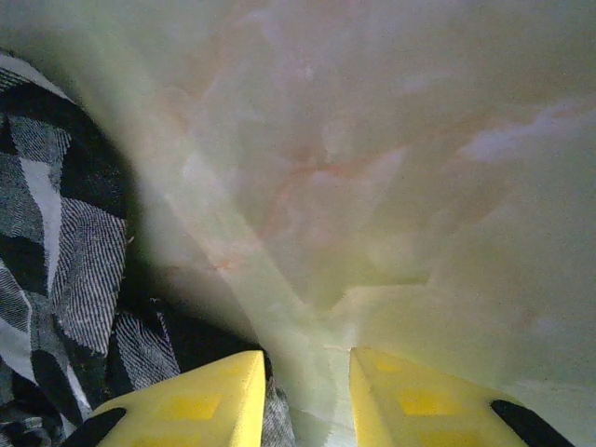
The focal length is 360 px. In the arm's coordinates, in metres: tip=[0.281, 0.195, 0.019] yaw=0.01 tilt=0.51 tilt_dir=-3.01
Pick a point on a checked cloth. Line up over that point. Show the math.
Checked cloth: pixel (65, 251)
Going straight down, the gripper lands at: (321, 345)
Gap right in the picture ≈ -0.071 m
Gap up in the picture ≈ 0.022 m
Picture right, in the arm's axes = (cos(yaw), sin(yaw)) = (cos(0.01), sin(0.01)) = (1.000, 0.010)
Picture up, in the arm's axes = (-sin(yaw), cos(yaw)) = (-0.010, 1.000)
Move = gap right × picture right + gap up × picture up = -0.071 × (1.000, 0.010) + 0.022 × (-0.010, 1.000) = (-0.071, 0.021) m
New position = tip + move = (0.281, 0.195) + (-0.071, 0.021) = (0.210, 0.216) m
Distance to move = √((-0.071)² + 0.021²) = 0.074 m
Lined up before moving (within 0.02 m)? 0.074 ≥ 0.02, so no
